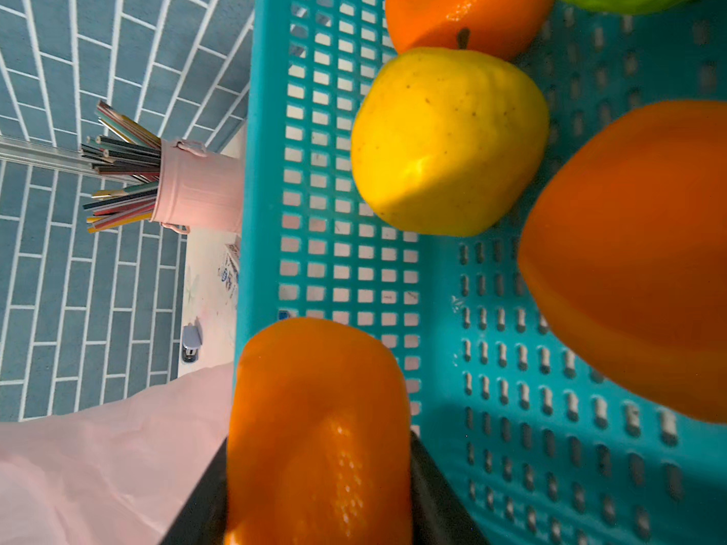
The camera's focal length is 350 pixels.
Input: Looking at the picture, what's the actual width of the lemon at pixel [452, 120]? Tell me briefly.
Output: Something like 7.1cm.
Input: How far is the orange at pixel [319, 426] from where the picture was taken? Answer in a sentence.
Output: I'd say 7.7cm.
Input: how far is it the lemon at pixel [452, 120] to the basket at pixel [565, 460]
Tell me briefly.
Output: Roughly 13.0cm.
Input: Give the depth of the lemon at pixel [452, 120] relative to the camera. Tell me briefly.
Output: About 11.8cm from the camera.
